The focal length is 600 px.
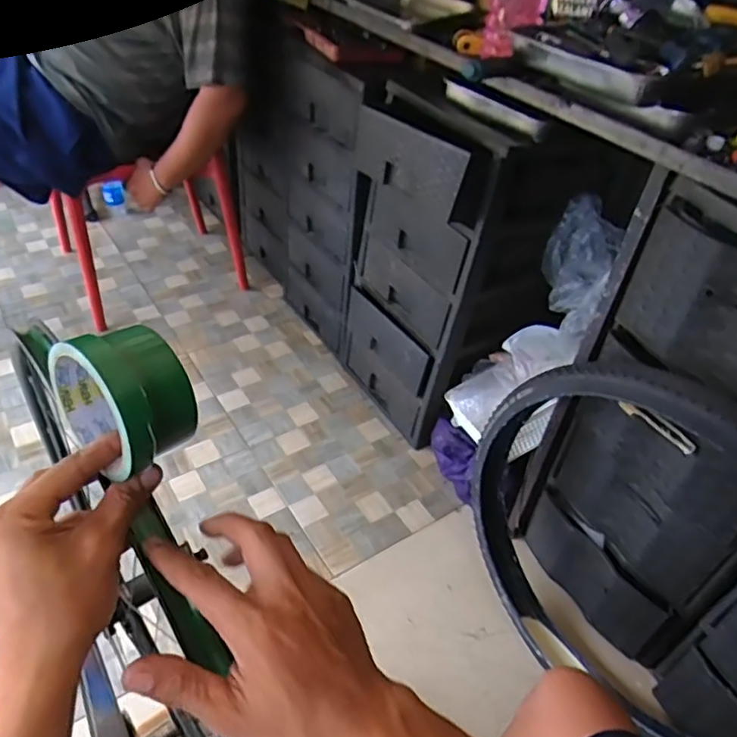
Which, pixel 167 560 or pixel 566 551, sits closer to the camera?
pixel 167 560

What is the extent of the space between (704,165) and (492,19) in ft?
1.456

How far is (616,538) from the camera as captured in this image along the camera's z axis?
3.539 feet

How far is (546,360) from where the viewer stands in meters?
1.285

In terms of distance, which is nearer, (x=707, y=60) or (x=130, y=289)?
(x=707, y=60)

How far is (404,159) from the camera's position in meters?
1.143

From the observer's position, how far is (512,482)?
1.248m

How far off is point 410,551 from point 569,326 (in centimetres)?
58.0

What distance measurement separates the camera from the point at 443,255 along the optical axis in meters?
1.193

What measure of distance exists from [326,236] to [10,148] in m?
0.762

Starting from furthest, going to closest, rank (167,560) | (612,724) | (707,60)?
1. (707,60)
2. (612,724)
3. (167,560)

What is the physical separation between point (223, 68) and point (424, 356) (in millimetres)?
808

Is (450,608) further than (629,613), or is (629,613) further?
(450,608)

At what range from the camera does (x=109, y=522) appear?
1.156 ft

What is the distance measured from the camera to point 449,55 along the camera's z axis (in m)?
1.022

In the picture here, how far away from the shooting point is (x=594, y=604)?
1.162 m

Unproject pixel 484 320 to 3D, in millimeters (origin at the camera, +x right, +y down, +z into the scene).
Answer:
(260, -107, 1351)

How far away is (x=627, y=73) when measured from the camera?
70.5cm

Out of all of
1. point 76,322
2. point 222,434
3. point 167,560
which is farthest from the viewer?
point 76,322

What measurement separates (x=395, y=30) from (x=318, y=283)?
0.726 metres

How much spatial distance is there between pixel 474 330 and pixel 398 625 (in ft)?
2.080

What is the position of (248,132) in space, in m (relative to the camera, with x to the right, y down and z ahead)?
(-0.360, -0.705, 1.795)

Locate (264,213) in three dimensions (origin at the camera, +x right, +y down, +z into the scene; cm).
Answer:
(-34.1, -50.8, 197.3)
